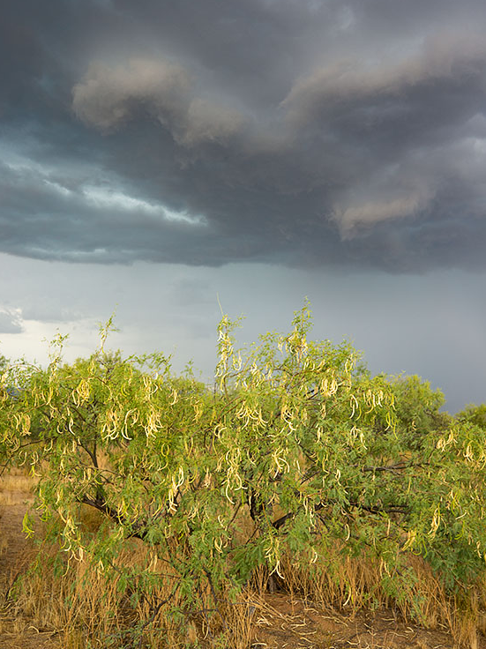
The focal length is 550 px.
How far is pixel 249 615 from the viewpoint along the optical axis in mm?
5062

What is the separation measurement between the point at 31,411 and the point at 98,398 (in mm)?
609

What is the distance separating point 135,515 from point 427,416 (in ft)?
19.1

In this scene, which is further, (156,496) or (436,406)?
(436,406)

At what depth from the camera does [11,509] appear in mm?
10499

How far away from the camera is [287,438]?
13.9ft

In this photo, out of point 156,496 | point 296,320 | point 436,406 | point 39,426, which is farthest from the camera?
point 436,406

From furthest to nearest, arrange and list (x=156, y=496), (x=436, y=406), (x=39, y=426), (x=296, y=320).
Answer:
1. (x=436, y=406)
2. (x=39, y=426)
3. (x=296, y=320)
4. (x=156, y=496)

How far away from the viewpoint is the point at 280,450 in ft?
13.6

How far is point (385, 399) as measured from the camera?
4.92 meters

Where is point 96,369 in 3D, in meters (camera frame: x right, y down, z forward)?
(-1.32, 0.41, 4.94)

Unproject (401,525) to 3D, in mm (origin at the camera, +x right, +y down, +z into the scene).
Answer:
(1604, 2033, 5541)

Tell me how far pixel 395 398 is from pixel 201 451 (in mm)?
1770

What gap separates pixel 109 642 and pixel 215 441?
2.01 metres

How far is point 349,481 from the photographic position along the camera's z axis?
5512 mm

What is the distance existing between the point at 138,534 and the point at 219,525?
2.00m

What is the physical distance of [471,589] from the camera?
6207 mm

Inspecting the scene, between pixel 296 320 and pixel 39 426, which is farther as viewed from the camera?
pixel 39 426

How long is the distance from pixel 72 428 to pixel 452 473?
3.73 meters

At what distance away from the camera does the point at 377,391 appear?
181 inches

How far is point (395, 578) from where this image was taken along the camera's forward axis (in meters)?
5.32

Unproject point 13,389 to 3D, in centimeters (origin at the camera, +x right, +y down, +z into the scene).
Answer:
(-221, 63, 527)

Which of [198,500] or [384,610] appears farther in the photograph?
[384,610]
